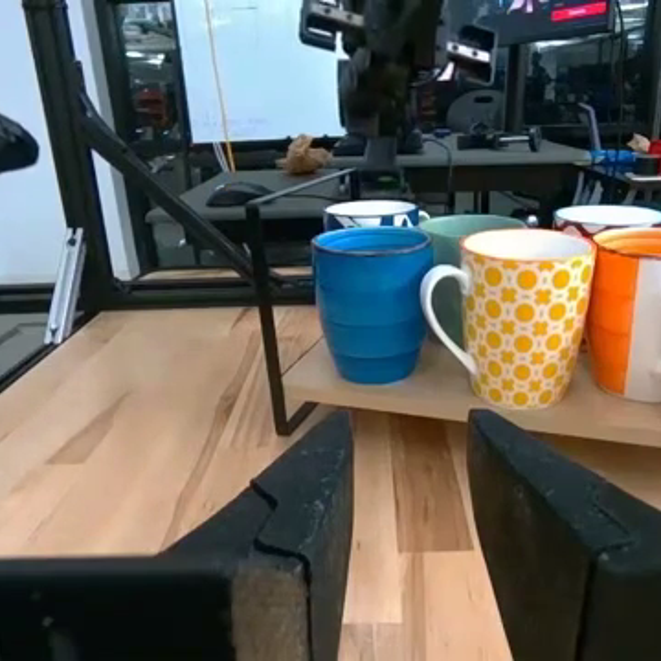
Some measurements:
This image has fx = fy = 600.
(1) how far ahead along the gripper direction is the blue mug at (371, 259)
Measure in centimetres.
Solution: 28.6
(2) how far ahead along the gripper direction is the yellow-dotted mug at (526, 274)
Measure in centimetres.
Solution: 24.6
(3) Relative to my fingertips, how far to the side is the blue mug at (371, 259)? Measure in centimetres. Positive means right.
Solution: -0.4
